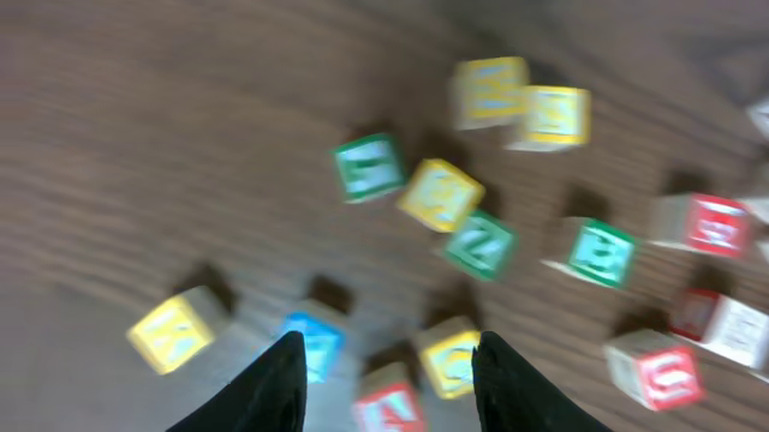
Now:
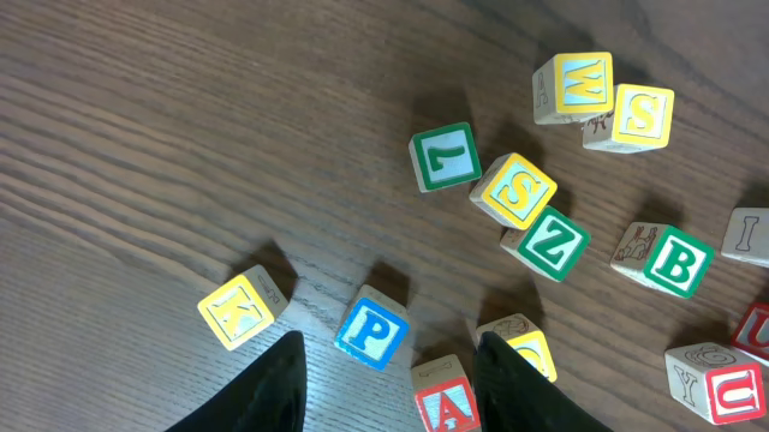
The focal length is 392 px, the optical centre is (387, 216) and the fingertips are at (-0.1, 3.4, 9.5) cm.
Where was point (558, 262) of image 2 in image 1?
[490, 262]
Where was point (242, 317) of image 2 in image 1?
[177, 340]
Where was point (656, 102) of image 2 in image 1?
[568, 101]
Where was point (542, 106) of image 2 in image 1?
[461, 112]
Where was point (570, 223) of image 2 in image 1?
[497, 223]
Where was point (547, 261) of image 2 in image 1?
[479, 261]
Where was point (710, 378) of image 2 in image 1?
[643, 364]
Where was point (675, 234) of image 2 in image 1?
[598, 226]
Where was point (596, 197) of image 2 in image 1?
[524, 196]
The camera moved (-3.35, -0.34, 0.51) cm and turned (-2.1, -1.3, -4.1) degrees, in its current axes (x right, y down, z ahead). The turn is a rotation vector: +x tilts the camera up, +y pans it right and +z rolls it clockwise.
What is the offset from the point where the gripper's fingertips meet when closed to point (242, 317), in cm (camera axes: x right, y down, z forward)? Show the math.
Match in image 1: (177, 340)
Lens distortion: small
Corrected for the turn = (177, 340) rotated by (2.1, 1.3, 4.1) degrees = (183, 308)
Parallax in x = 183 - 242 = -59 px
Pixels from centre = 183 - 387 = -204 px
Depth = (focal length * move right - pixels from centre * move ahead) / parallax = (392 * (-3.35) - (-204) * 0.51) / (-59) = (-1313.2 - (-104.04)) / (-59) = -1209.16 / (-59) = 20.5 cm
Right of the camera = (x - centre x) * depth / focal length = (242 - 387) * 20.5 / 392 = -7.6 cm
Down from the camera = (y - centre y) * depth / focal length = (317 - 216) * 20.5 / 392 = 5.3 cm
From the fingertips = (right, down, depth) - fingertips = (-7.6, 5.3, 20.5) - (-0.1, 3.4, 9.5) = (-7.5, 1.9, 11.0) cm
Between the fingers? no
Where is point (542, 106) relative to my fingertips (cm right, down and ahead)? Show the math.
Match in image 1: (461, 112)
Lens distortion: small
Corrected for the turn = (461, 112) rotated by (2.1, 1.3, 4.1) degrees = (479, 102)
Parallax in x = 479 - 542 = -63 px
Pixels from centre = 479 - 387 = 92 px
Depth = (focal length * move right - pixels from centre * move ahead) / parallax = (392 * (-3.35) - 92 * 0.51) / (-63) = (-1313.2 - 46.92) / (-63) = -1360.12 / (-63) = 21.6 cm
Right of the camera = (x - centre x) * depth / focal length = (542 - 387) * 21.6 / 392 = 8.5 cm
Down from the camera = (y - centre y) * depth / focal length = (106 - 216) * 21.6 / 392 = -6.1 cm
From the fingertips = (right, down, depth) - fingertips = (8.5, -6.1, 21.6) - (-0.1, 3.4, 9.5) = (8.6, -9.5, 12.1) cm
Between the fingers? no
